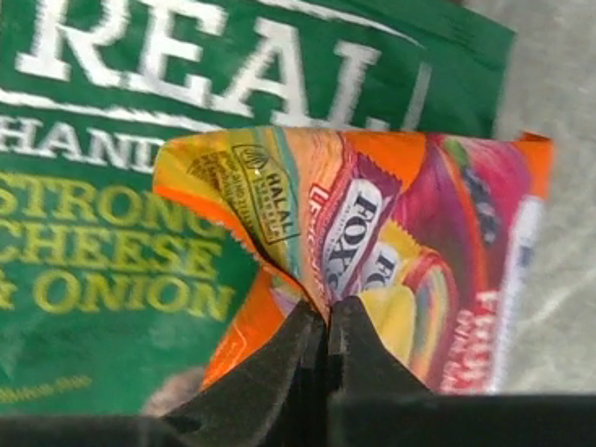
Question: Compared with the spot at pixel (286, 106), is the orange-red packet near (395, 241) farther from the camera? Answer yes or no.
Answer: no

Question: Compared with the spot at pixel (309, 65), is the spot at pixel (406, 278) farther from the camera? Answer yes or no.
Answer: no

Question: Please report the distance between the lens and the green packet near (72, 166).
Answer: 19.4 centimetres

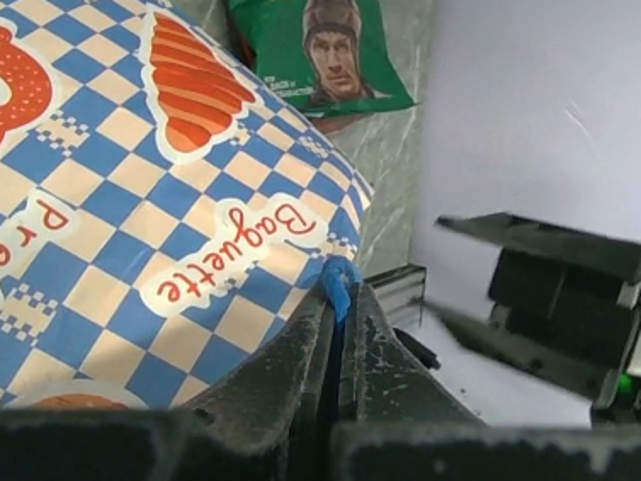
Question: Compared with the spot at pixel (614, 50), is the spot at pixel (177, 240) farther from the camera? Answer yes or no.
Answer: no

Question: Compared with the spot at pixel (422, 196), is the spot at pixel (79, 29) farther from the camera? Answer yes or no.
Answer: no

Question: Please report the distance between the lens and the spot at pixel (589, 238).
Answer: 37.9 centimetres

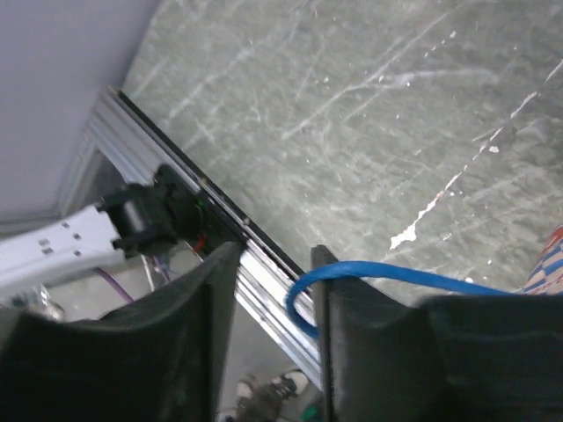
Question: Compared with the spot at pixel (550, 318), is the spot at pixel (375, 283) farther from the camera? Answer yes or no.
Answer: yes

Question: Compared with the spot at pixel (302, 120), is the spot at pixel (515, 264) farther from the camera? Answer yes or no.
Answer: no

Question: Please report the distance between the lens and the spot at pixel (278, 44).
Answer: 45.2 centimetres

